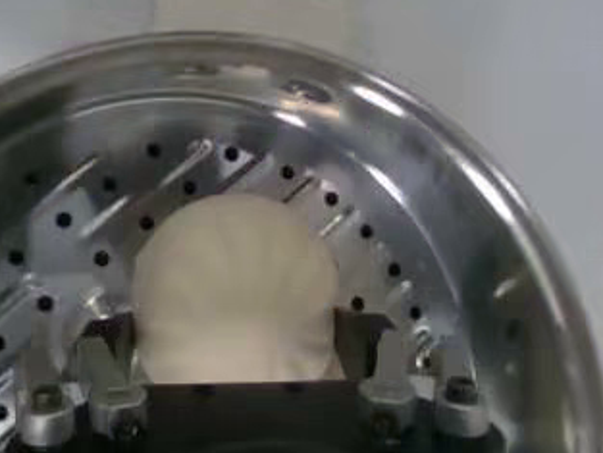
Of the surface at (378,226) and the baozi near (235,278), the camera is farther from the surface at (378,226).
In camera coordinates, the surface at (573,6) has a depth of 21.2 inches.
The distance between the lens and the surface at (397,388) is 6.5 inches.
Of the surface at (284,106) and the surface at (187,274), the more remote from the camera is the surface at (284,106).
